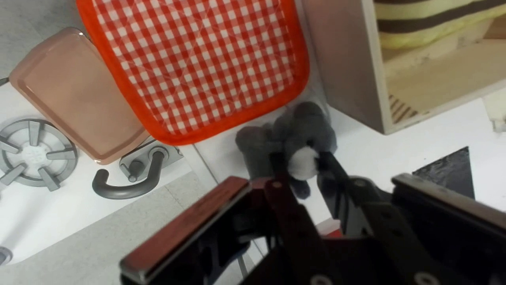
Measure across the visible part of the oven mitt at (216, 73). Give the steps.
Actual size ≈ 11.2 cm
Edge pixels: (111, 73), (308, 73)
Size in pixels = 308 - 111 = 197 px
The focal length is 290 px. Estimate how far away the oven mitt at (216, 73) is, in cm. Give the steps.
Depth = focal length · actual size / size in pixels = 290 · 11.2 / 197 = 16.5 cm
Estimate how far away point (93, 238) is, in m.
1.139
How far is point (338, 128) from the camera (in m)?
0.199
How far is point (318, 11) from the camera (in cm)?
15.3
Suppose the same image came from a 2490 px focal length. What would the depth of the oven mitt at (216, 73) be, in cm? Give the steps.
Depth = focal length · actual size / size in pixels = 2490 · 11.2 / 197 = 141.6 cm
